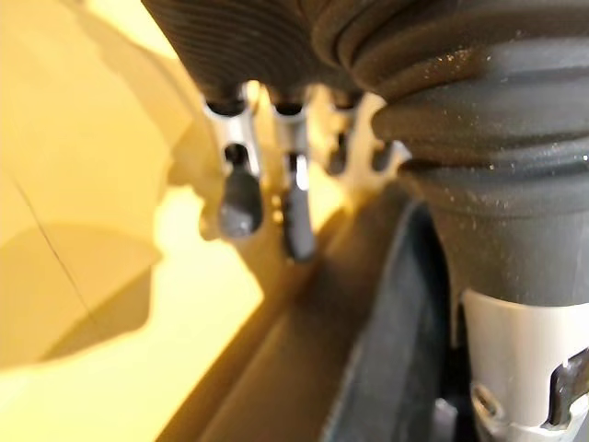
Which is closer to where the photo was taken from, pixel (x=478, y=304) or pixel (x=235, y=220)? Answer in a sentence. Pixel (x=478, y=304) is in front.
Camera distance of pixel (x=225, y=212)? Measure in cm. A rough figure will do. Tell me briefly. Roughly 11 centimetres.
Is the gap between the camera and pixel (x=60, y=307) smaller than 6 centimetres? nope
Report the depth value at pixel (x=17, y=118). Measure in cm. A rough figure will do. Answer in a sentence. The camera is 9 centimetres from pixel (x=17, y=118).
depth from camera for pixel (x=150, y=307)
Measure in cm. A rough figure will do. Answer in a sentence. I'd estimate 12 centimetres.
